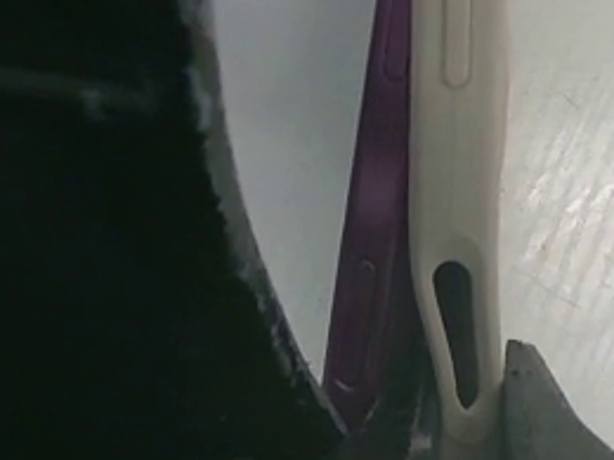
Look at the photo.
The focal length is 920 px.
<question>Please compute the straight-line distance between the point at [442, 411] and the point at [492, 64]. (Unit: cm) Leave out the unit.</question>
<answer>4.2</answer>
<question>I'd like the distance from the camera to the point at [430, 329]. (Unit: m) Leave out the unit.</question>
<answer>0.109</answer>
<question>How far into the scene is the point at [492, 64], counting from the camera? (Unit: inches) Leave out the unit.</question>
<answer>4.2</answer>
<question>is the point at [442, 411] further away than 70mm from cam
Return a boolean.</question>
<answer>true</answer>
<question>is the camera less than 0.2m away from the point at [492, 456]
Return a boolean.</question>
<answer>true</answer>
